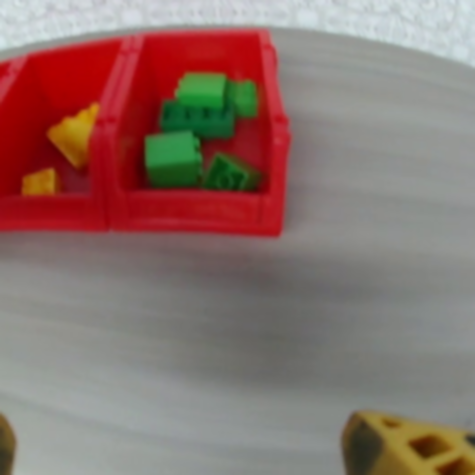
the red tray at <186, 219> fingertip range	17.8 centimetres.
